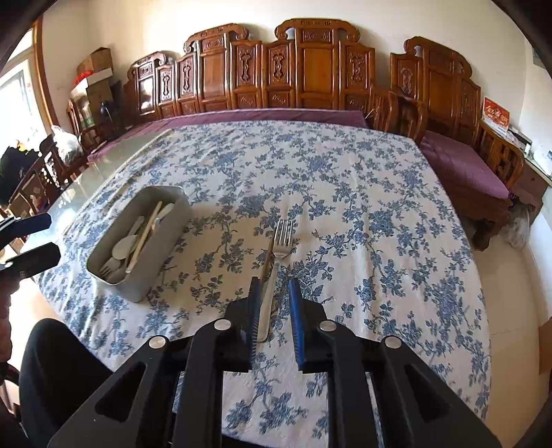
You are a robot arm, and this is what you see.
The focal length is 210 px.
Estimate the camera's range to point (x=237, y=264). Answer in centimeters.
29.7 cm
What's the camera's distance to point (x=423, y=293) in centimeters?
23.8 cm
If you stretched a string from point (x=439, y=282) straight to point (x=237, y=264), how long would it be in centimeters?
30.8 cm
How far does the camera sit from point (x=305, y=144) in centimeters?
53.8 cm
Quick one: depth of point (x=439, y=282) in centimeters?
24.4 cm
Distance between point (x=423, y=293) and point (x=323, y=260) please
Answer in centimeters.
15.9 cm
